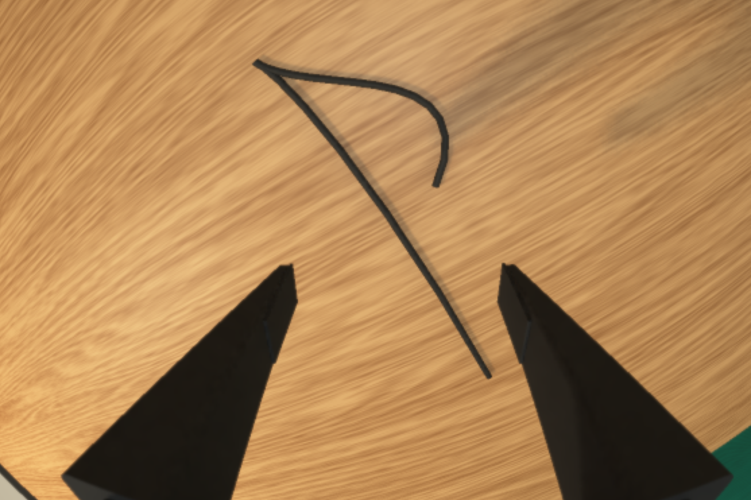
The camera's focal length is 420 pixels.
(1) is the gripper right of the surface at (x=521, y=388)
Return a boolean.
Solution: False
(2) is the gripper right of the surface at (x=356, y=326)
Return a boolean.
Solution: True
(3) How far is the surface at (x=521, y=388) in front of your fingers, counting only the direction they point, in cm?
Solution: 5.2 cm ahead.
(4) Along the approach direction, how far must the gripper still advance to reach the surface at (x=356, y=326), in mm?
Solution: Roughly 55 mm ahead of the tips.
